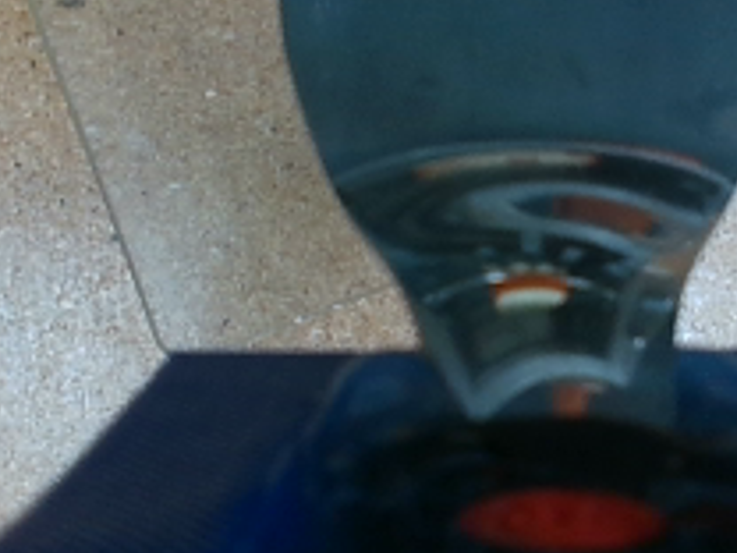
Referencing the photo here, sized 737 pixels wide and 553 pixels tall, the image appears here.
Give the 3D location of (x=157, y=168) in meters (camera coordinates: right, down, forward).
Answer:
(-0.052, -0.027, 0.273)

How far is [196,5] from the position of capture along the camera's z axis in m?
0.270

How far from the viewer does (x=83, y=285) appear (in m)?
0.275

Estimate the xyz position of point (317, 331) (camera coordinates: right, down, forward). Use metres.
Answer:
(-0.013, 0.014, 0.276)

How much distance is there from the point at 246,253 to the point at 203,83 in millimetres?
44

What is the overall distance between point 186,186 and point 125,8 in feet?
0.151

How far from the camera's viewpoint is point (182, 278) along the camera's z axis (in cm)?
27.5

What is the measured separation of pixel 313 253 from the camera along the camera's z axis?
0.275 m

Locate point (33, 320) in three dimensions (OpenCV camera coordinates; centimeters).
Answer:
(-8.2, 1.1, 27.5)

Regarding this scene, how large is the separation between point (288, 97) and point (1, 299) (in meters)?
0.086

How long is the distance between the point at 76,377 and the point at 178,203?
0.163ft

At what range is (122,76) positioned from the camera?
27.1 centimetres

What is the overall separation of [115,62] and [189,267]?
0.177ft

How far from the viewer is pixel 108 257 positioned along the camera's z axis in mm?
275

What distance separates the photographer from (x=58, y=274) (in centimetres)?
27.5

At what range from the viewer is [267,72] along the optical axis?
271 millimetres

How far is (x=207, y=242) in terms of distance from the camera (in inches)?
10.80

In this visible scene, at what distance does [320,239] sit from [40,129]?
0.073 m
